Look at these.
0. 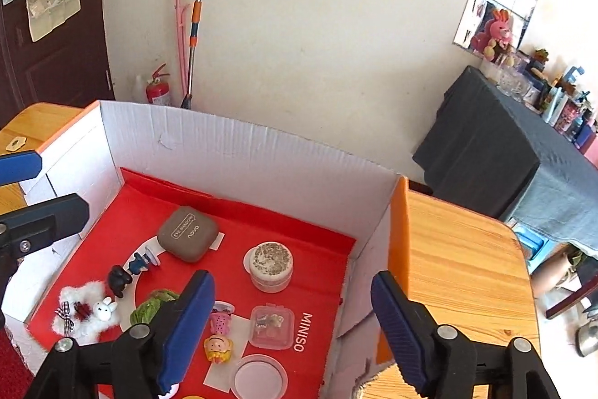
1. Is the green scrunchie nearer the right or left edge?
left
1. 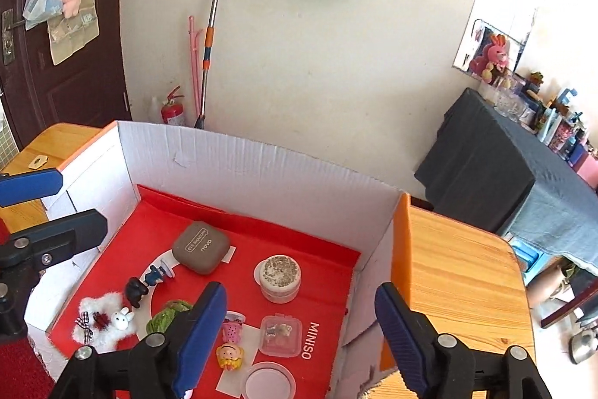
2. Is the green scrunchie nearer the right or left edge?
left
